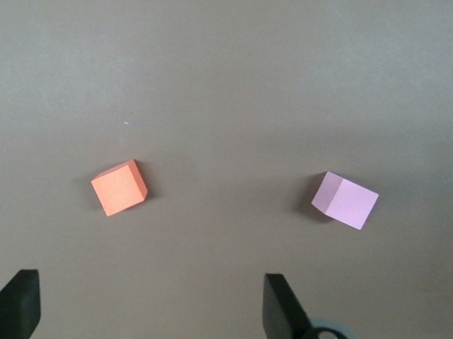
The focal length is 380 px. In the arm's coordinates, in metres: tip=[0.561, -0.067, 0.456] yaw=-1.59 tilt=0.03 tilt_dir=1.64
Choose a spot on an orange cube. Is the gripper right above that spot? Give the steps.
Orange cube: pixel (119, 186)
Going straight down, the gripper lands at: (178, 161)
Error right in the picture ≈ -0.087 m
Error up in the picture ≈ -0.029 m
Picture right, in the arm's axes = (cos(yaw), sin(yaw)) = (cos(-1.59), sin(-1.59)) = (-0.019, -1.000)
Picture up, in the arm's axes = (-sin(yaw), cos(yaw)) = (1.000, -0.019)
Move = error right × picture right + error up × picture up = -0.087 × (-0.019, -1.000) + (-0.029) × (1.000, -0.019) = (-0.027, 0.088) m
Goal = tip + move = (0.561, -0.067) + (-0.027, 0.088) = (0.534, 0.021) m
Distance to move = √((-0.027)² + 0.088²) = 0.092 m
Lined up (within 0.02 m)? 0.092 ≥ 0.02, so no
